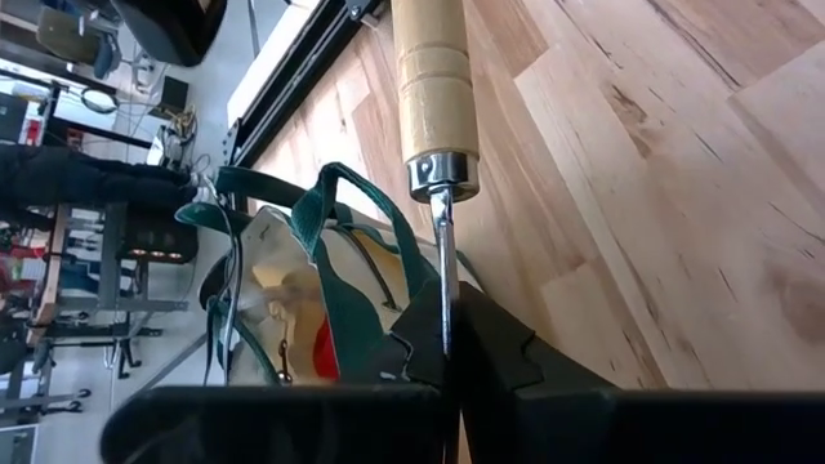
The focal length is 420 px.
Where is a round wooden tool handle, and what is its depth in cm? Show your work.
Location: (436, 105)
Edge pixels: (398, 81), (469, 76)
Span in the image = √((469 − 398)² + (81 − 76)²) = 71 px
Real span ≈ 1.7 cm
Depth = focal length × real span / span in the image = 420 × 1.7 / 71 = 10.1 cm
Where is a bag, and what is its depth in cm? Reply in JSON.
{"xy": [339, 266], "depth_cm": 19.4}
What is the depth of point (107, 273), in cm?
256.5
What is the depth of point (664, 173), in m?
0.221
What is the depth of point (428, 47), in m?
0.098
